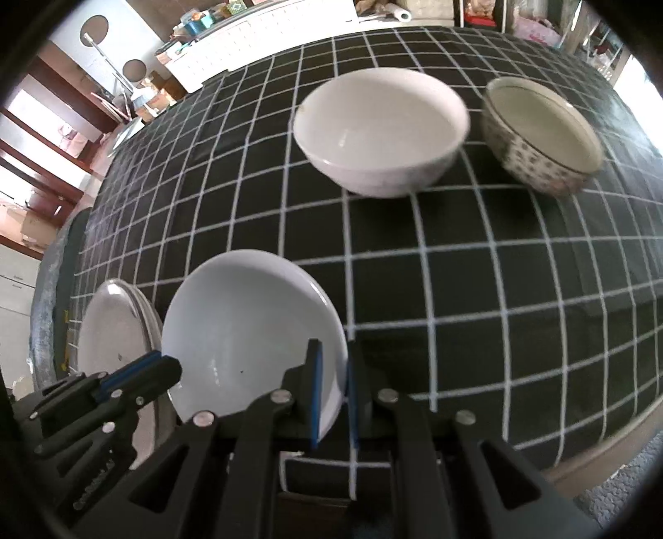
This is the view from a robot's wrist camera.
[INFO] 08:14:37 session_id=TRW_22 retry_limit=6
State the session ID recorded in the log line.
TRW_22

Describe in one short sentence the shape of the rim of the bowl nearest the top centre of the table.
The rim is round.

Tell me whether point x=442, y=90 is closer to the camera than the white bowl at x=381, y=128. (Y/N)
Y

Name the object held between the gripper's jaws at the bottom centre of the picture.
A white bowl

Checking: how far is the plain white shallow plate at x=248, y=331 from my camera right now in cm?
about 14.8 centimetres

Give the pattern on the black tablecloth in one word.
Grid

